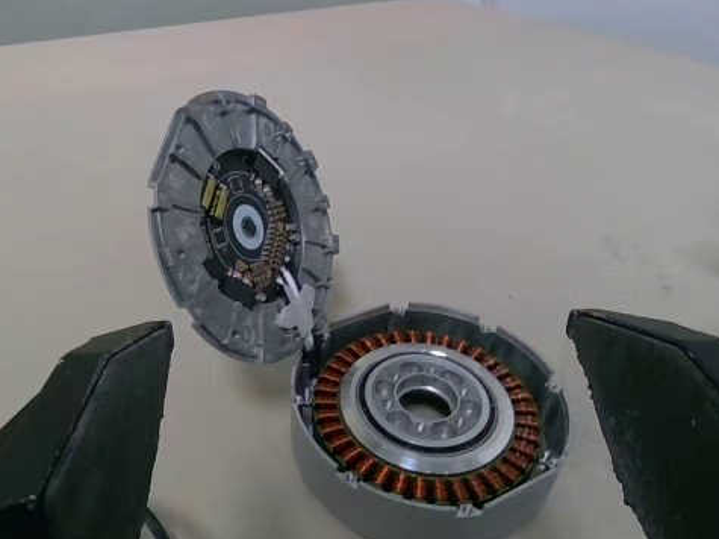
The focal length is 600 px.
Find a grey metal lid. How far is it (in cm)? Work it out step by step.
Position in the image: (244, 241)
Opposite edges: (201, 96), (282, 358)
Size in pixels = sqrt((282 - 201)^2 + (358 - 96)^2) = 274 px
True size ≈ 8.5 cm
Distance = focal length * true size / size in pixels = 600 * 8.5 / 274 = 18.6 cm
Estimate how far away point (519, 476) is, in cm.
17.4
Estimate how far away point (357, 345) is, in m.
0.215
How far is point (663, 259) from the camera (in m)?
0.306
